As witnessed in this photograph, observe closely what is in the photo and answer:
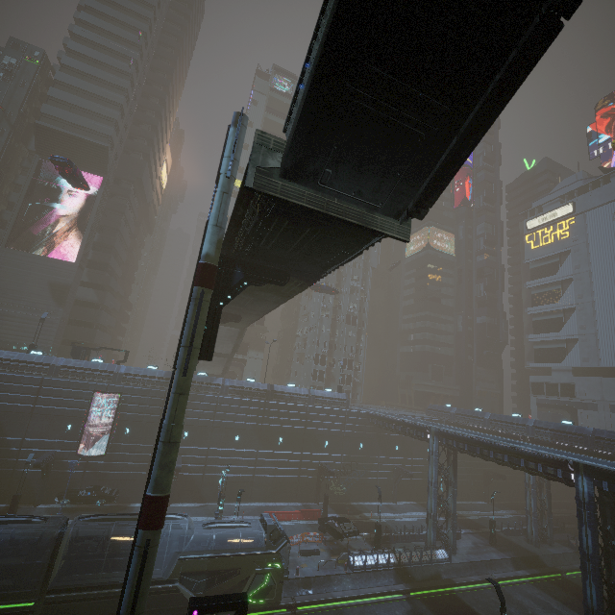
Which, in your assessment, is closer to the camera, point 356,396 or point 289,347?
point 356,396

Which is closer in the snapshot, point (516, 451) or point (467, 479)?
point (516, 451)

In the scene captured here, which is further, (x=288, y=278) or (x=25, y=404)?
(x=25, y=404)

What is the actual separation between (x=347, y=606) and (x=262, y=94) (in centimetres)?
8786

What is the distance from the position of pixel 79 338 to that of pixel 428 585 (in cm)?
5178

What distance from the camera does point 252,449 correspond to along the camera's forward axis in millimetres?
38812

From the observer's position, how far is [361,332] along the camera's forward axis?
2571 inches

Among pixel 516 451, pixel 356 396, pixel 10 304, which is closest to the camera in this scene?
pixel 516 451

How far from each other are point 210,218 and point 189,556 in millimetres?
20725

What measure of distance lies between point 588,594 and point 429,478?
14.1m

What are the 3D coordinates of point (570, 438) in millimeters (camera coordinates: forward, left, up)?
(33906, -28979, -14463)

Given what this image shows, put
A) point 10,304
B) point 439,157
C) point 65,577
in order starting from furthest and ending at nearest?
point 10,304 > point 65,577 > point 439,157

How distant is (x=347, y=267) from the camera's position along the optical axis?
6675 cm

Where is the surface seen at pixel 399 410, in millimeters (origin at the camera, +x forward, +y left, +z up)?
(57656, -17207, -19369)

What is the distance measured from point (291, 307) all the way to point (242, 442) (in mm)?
41942

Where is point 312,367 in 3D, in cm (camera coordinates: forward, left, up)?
(5828, -100, -1138)

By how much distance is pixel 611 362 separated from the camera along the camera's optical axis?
52.2 meters

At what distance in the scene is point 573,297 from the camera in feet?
195

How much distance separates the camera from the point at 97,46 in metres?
48.4

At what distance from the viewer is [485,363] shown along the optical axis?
7162 centimetres

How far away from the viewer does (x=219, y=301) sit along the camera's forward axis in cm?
1415

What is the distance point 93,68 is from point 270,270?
56.9m

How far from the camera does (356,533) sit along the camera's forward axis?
29.0 metres
